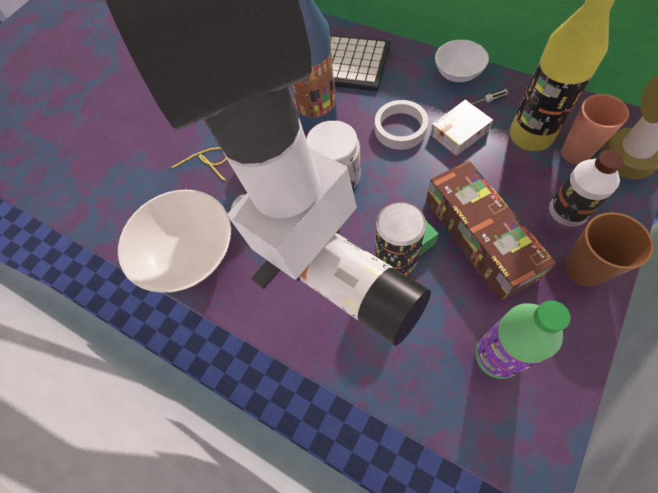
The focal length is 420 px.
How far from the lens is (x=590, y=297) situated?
24.36 inches

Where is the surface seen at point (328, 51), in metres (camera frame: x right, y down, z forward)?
(-0.001, -0.305, 0.662)

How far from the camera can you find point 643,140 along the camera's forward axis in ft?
2.110

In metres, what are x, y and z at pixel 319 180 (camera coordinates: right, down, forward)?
(-0.007, -0.052, 0.330)

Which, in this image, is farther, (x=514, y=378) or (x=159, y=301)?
(x=159, y=301)

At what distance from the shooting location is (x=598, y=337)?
59.4 cm

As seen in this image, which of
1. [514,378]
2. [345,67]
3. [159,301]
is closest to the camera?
[514,378]

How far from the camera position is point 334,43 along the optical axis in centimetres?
87.2

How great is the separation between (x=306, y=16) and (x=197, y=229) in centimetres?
37.4

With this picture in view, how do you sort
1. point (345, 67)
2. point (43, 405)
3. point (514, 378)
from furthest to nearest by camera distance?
point (345, 67) > point (514, 378) > point (43, 405)

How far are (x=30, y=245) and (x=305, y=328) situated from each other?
1452 mm

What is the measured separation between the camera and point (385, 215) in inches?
22.36

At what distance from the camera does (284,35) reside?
0.198m

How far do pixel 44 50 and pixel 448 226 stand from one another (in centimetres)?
98.5

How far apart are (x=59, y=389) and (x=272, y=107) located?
0.320m

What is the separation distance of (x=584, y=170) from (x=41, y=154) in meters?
0.955

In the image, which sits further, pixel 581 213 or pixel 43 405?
pixel 581 213

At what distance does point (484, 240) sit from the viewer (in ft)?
1.972

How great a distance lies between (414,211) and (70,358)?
0.476 meters

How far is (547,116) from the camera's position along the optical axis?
66.3 cm

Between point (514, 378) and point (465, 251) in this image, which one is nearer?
point (514, 378)

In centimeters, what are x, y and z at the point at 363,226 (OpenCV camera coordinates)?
(5.8, -3.3, 70.2)

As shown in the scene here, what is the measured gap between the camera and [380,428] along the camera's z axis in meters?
1.215
